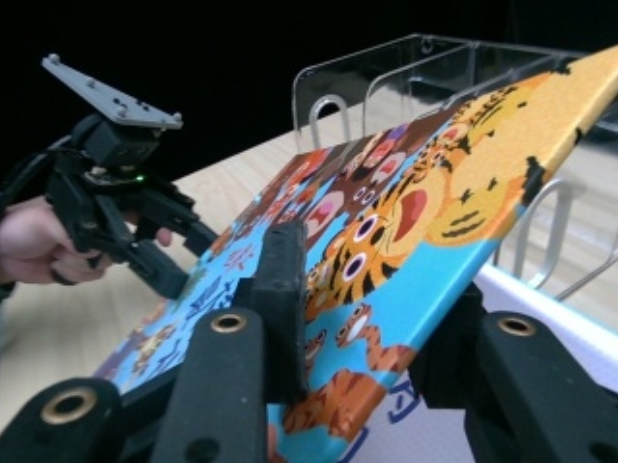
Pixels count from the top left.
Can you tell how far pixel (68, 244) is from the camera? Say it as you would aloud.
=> thirty centimetres
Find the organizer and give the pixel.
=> (597, 174)
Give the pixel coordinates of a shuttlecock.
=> shuttlecock not found
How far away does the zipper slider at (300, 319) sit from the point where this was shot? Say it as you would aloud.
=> not in frame
